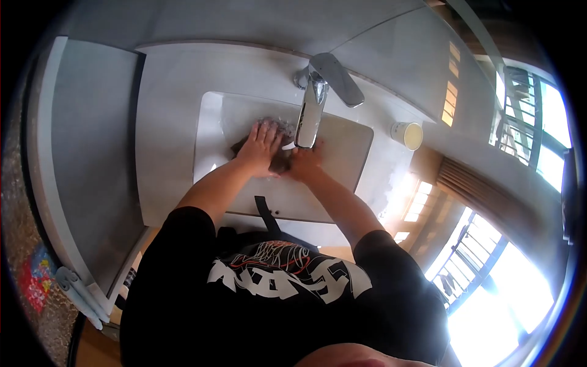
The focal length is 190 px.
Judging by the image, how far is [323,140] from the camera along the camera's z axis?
53.5cm

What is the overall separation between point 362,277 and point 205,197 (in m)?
0.273

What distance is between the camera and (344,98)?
226 millimetres

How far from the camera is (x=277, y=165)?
0.529 meters

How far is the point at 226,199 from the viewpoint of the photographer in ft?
1.111

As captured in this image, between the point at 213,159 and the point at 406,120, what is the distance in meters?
0.563

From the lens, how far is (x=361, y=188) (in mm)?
515

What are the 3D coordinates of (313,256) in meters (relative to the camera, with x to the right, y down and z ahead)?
(0.041, 0.101, 0.296)

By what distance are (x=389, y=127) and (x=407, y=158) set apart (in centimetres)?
13.7

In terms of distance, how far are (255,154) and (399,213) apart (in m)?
1.765

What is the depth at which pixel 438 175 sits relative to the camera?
1542mm

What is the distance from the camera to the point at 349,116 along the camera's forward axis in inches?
16.48

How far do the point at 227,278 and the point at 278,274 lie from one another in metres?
0.073

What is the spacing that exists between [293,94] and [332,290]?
37.5 cm

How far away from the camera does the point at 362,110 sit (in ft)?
1.343

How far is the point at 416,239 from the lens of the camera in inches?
75.72

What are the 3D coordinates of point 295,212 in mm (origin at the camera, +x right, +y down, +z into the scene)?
(22, 49, 539)

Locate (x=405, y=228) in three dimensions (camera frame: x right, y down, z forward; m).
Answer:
(1.327, 0.368, 1.807)
